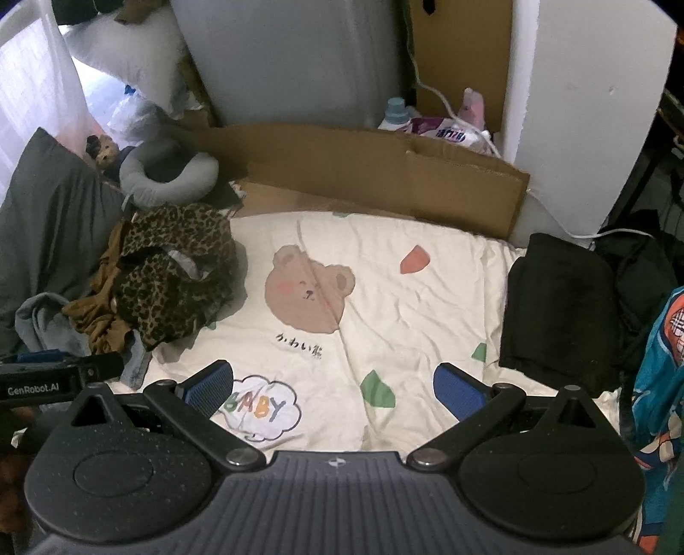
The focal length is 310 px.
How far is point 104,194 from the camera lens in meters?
0.709

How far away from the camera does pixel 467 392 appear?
0.345 feet

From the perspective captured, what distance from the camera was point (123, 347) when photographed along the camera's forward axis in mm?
642

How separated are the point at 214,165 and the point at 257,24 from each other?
17.34 inches

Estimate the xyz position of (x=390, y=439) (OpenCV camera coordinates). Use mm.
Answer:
(88, 245, 501)

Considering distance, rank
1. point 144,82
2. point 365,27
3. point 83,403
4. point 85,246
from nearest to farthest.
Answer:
point 83,403 → point 365,27 → point 144,82 → point 85,246

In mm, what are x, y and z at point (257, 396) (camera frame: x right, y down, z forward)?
(-158, 198, 589)

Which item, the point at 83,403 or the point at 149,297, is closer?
the point at 83,403

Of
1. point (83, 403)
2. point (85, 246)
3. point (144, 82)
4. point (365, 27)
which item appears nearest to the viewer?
point (83, 403)

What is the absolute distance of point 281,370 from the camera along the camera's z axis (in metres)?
0.609

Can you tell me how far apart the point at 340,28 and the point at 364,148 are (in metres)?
0.274

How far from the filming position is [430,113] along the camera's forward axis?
30.27 inches

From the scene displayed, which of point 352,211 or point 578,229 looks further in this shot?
point 352,211

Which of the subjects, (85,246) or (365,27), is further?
(85,246)

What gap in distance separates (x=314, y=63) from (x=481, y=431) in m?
0.718

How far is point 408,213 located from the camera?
0.744m

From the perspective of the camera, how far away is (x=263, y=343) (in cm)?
64.8

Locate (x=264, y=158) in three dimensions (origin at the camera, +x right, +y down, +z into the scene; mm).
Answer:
(-204, -376, 813)

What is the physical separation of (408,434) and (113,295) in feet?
2.402

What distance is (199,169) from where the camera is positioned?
79.5cm

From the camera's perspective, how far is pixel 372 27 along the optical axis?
51.4 centimetres

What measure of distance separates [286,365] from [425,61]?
31.96 inches

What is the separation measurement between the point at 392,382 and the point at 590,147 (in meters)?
0.561
